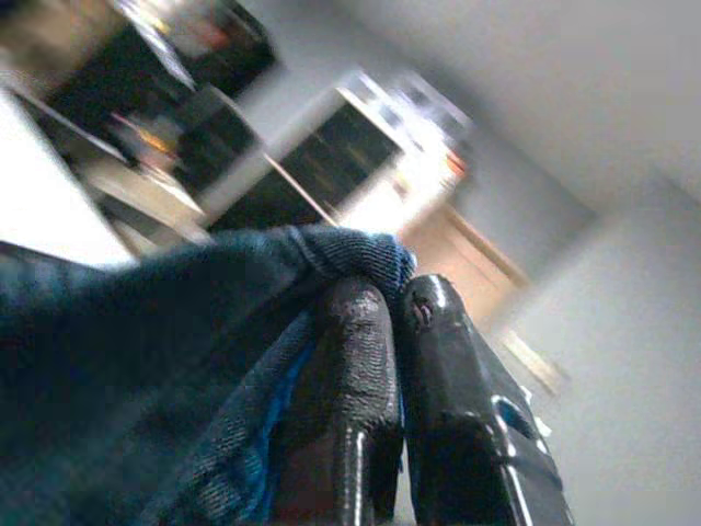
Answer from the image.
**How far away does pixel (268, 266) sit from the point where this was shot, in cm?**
The depth is 10.0 centimeters.

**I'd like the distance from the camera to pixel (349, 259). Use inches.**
That's 3.8 inches.

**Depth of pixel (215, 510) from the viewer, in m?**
Its depth is about 0.071 meters.

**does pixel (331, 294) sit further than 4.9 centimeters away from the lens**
yep

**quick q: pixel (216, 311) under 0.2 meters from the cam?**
yep

